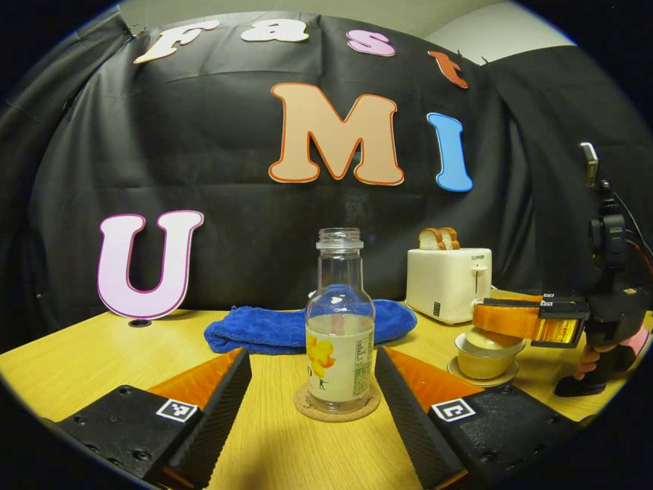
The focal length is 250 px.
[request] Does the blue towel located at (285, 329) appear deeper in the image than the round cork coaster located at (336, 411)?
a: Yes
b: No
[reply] a
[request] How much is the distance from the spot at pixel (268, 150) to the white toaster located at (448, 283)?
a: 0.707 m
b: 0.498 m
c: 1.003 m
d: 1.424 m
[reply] b
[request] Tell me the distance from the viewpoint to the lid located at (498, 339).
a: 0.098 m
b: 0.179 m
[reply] b
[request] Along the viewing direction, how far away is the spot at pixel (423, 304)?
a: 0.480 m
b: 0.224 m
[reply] a
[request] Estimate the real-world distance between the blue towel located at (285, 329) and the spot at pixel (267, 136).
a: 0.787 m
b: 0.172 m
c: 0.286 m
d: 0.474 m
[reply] d
